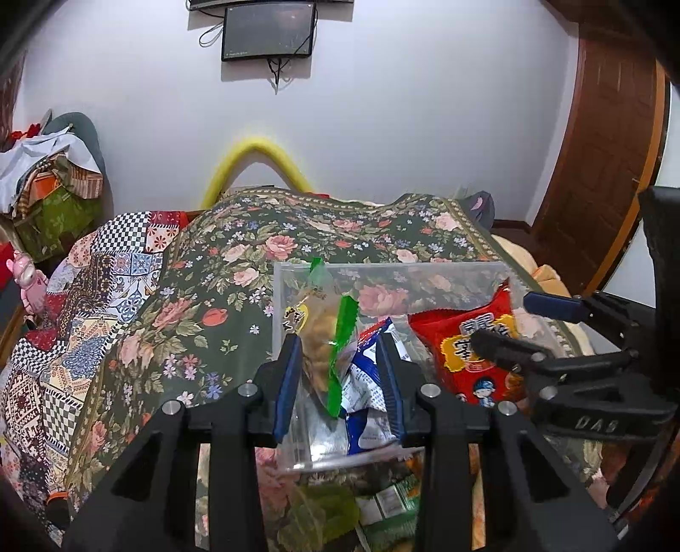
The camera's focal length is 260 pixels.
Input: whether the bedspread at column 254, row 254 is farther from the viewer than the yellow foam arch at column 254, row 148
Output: no
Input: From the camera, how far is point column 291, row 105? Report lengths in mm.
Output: 1007mm
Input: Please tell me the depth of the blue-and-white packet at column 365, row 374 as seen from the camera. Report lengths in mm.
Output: 175mm
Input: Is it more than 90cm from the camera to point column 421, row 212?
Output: no
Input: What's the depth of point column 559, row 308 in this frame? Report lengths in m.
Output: 0.143m
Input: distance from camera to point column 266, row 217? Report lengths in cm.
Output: 42.0cm
